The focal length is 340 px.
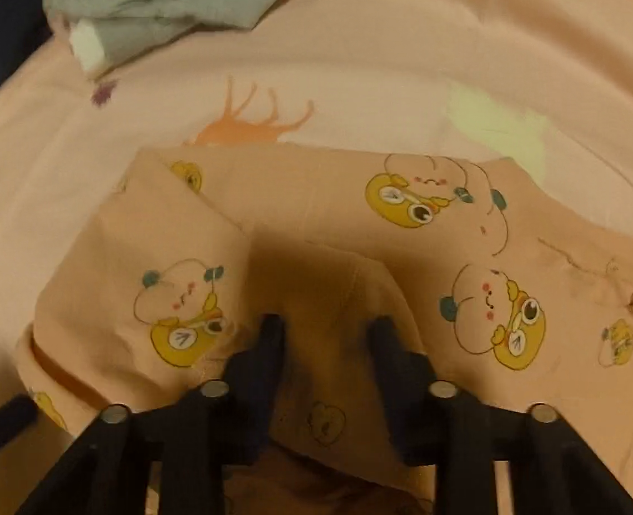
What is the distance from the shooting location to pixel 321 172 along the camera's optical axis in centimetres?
15.7

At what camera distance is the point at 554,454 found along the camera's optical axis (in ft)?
0.17

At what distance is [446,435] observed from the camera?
0.07 meters

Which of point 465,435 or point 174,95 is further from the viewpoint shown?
point 174,95

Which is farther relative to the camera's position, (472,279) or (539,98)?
(539,98)

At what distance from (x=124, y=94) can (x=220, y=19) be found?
0.09 m

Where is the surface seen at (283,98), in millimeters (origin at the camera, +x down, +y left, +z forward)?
(-92, 20, 183)

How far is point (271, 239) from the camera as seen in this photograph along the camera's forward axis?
14.1 cm

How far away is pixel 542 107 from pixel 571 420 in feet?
0.60

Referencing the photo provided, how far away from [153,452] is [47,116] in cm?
28.0

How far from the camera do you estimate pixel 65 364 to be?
4.33 inches

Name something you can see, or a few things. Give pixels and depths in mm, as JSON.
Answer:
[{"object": "small peach shirt", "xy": [441, 258], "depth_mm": 137}]

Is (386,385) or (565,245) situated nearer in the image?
(386,385)

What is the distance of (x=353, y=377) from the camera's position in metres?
0.11

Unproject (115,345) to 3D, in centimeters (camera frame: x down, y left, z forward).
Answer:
(3.6, 8.1, 11.8)

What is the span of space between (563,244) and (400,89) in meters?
0.12

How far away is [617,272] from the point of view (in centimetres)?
13.3

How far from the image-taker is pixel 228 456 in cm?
7.0
